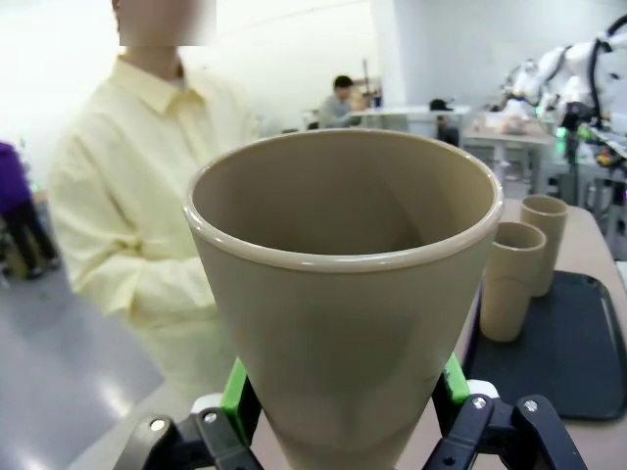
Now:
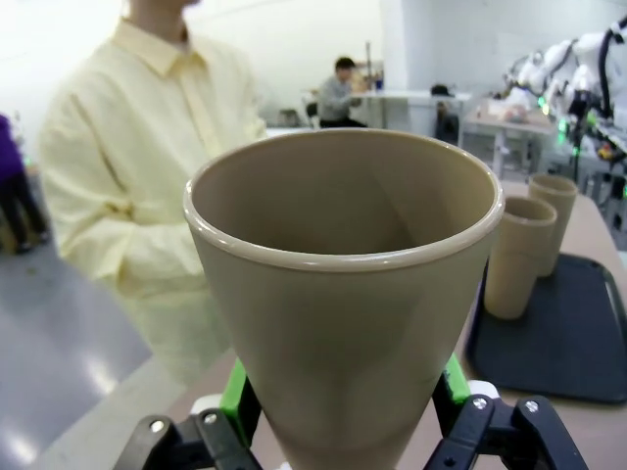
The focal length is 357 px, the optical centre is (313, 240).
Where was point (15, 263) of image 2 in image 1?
[26, 288]
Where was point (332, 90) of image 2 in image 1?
[332, 109]
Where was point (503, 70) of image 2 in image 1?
[499, 81]
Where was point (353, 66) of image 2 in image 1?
[351, 84]
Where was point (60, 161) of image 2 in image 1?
[68, 201]
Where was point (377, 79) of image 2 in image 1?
[376, 96]
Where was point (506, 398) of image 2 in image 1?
hidden
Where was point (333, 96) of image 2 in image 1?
[333, 115]
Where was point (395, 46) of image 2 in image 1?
[392, 62]
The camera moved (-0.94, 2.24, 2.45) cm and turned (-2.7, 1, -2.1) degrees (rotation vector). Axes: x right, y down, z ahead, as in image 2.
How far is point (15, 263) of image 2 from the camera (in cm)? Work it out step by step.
Same point in image 1: (26, 288)
Lens distortion: too large to triangulate
Depth ≈ 238.0 cm
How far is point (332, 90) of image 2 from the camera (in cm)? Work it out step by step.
Same point in image 1: (332, 109)
Lens distortion: too large to triangulate
Depth ≈ 324.3 cm
